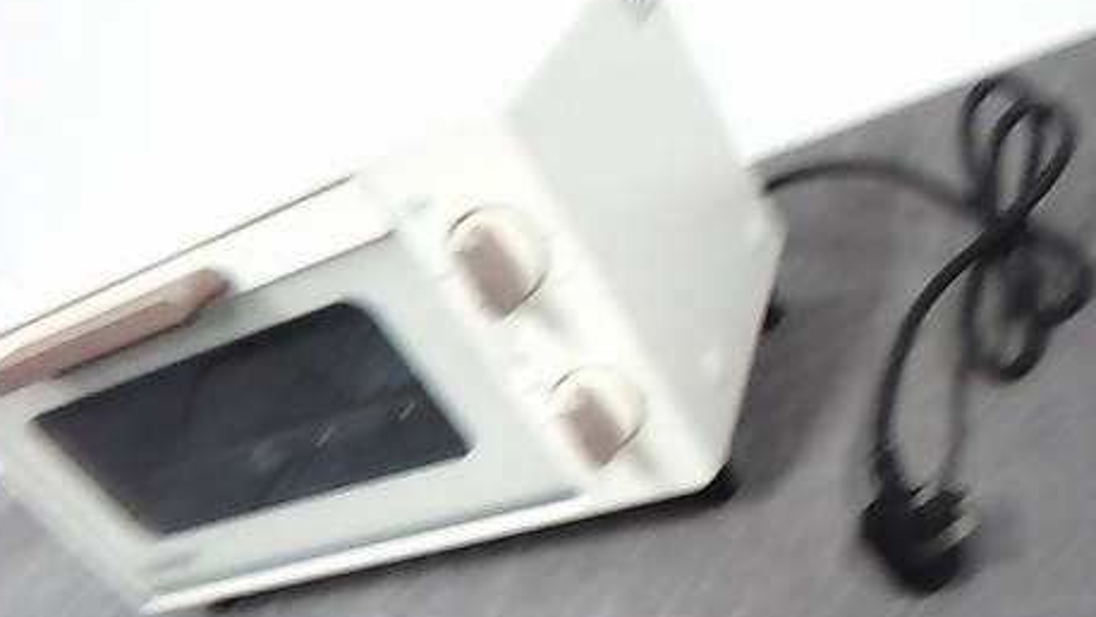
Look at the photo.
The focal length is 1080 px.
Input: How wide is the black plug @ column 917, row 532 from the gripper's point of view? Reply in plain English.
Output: Edge to edge, the black plug @ column 917, row 532 spans 3.3 cm.
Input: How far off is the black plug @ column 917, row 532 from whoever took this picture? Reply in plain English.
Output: From where the picture was taken, the black plug @ column 917, row 532 is about 36.6 cm away.
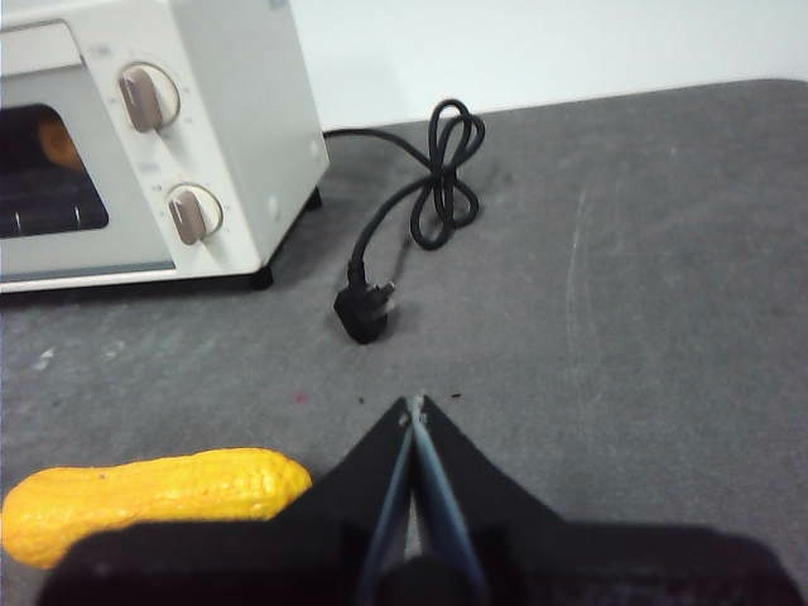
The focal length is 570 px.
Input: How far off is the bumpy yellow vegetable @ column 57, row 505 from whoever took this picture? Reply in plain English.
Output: From where the picture was taken, the bumpy yellow vegetable @ column 57, row 505 is about 23.4 cm away.
